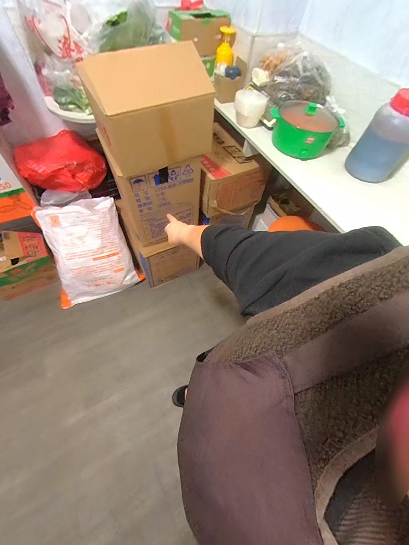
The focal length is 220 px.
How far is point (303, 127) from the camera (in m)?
0.903
